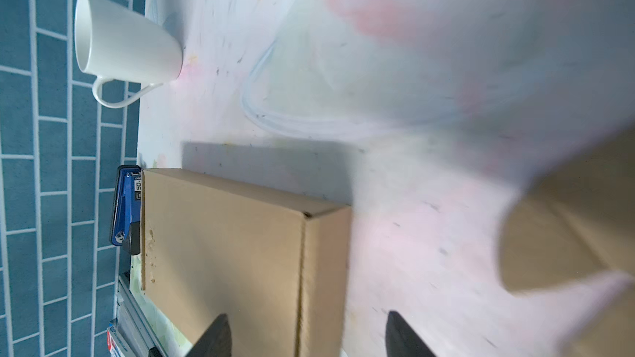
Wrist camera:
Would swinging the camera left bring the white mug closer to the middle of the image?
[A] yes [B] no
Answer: [A]
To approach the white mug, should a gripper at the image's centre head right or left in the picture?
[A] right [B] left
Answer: [B]
